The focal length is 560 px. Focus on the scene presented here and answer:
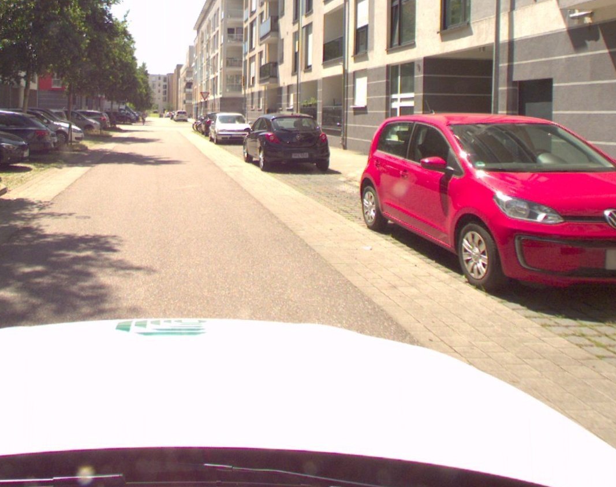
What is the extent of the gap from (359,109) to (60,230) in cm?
1636

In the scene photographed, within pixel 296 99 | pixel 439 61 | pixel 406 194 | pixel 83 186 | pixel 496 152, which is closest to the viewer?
pixel 406 194

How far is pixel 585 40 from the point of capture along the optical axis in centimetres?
1099

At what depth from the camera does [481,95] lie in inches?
674

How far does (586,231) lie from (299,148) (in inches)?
380

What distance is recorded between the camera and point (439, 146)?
646cm

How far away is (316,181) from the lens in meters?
12.5

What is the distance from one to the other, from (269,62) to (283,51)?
4.50 m

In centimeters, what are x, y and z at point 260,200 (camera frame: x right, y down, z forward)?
(-81, -69, 966)

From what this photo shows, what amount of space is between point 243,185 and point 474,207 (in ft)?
22.1

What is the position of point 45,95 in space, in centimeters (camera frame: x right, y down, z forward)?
(-2888, -1545, 5666)

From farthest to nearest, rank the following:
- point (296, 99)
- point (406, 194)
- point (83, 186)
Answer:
point (296, 99)
point (83, 186)
point (406, 194)

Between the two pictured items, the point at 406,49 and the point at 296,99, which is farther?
the point at 296,99

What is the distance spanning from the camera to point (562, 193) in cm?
520

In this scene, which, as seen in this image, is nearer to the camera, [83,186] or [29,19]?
[83,186]

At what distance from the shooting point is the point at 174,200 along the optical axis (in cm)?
916

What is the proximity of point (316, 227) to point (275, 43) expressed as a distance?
105 ft

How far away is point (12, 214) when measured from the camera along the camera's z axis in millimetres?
7375

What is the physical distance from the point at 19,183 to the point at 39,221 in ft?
13.5

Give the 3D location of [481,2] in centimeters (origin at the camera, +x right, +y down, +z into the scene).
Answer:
(399, -556, 1377)

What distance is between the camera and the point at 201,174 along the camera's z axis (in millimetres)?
13154

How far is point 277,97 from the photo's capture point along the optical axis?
34.3m

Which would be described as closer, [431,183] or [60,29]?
[431,183]
